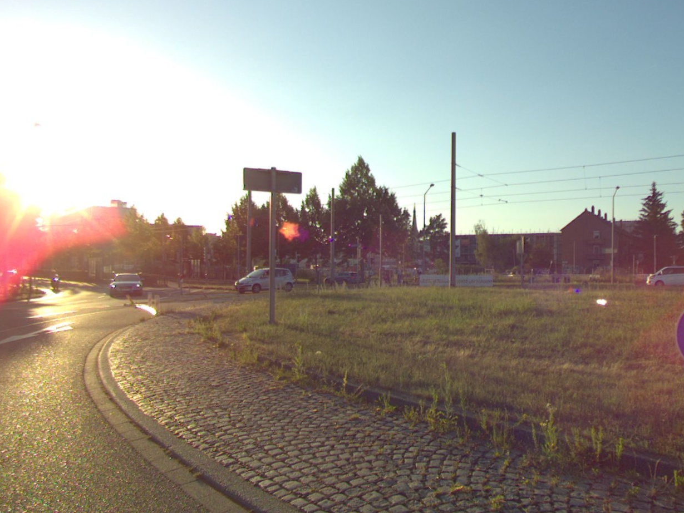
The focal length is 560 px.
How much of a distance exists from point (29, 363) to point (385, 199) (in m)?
60.4

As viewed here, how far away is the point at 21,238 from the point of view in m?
48.2

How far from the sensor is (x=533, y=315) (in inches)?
457

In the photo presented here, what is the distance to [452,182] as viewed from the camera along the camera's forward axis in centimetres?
3011

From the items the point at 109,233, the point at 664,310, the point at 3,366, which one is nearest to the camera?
the point at 3,366

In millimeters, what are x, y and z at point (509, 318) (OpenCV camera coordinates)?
(3636, 1309, 11746)

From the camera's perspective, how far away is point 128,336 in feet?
38.2

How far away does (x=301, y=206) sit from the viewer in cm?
7725

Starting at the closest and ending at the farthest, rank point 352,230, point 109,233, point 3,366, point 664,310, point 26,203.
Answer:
point 3,366, point 664,310, point 26,203, point 352,230, point 109,233

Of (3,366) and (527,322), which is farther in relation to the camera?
(527,322)

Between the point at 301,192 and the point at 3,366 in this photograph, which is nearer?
the point at 3,366

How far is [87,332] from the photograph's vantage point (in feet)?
44.3

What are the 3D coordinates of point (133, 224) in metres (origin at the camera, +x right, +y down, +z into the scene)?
(-22.39, -3.43, 62.84)

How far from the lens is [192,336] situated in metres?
11.3

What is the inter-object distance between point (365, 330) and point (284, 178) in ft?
12.1

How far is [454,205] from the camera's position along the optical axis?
3001 cm

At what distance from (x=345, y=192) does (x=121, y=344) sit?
58.8m

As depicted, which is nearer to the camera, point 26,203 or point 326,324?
point 326,324

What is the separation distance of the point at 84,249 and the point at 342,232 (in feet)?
118

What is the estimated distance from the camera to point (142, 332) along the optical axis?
1241 cm

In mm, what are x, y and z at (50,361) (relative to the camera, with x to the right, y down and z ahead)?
(-4485, 1586, 9145)

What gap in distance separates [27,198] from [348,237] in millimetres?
33085

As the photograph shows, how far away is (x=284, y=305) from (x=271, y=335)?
7.76 m
